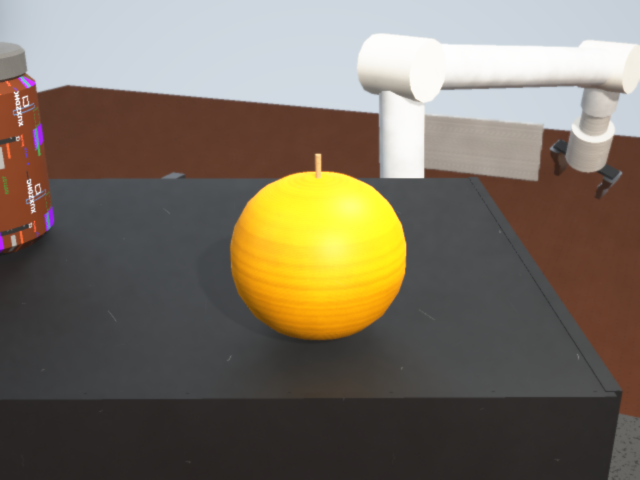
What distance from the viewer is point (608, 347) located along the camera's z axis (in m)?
2.32

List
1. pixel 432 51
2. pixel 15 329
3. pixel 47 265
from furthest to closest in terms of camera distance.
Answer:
pixel 432 51 > pixel 47 265 > pixel 15 329

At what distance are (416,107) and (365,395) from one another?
21.82 inches

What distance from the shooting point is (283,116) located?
17.233 ft

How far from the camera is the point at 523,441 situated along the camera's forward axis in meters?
0.32

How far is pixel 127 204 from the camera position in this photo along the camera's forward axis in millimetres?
525

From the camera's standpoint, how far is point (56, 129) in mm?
4903

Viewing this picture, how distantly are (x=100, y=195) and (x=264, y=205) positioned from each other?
0.26 m

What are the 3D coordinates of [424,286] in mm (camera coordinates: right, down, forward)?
(54, 24, 403)

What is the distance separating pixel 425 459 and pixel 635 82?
874 millimetres

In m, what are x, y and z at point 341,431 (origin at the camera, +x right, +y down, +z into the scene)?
(0.009, 0.077, 0.312)

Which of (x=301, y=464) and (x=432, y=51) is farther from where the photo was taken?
(x=432, y=51)

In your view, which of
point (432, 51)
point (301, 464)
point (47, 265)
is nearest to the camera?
point (301, 464)

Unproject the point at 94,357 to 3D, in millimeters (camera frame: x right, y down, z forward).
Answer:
(-97, 51, 336)

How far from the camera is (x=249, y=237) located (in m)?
0.32

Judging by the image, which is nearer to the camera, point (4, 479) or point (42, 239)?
point (4, 479)

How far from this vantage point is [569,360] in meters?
0.33

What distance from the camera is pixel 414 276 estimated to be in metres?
0.41

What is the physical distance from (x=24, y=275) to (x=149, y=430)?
150mm

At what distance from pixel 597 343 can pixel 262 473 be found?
2.21 m

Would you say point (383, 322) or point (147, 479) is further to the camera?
point (383, 322)

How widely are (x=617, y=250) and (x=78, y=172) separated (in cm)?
263.6

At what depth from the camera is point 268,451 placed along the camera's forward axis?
315 mm
